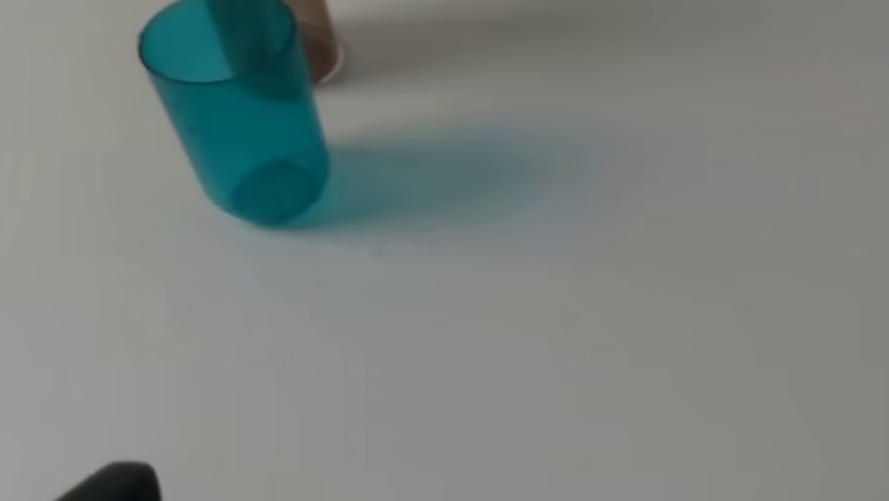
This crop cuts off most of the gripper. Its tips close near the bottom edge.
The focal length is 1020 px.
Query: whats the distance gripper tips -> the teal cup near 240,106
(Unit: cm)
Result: approx. 33.8 cm
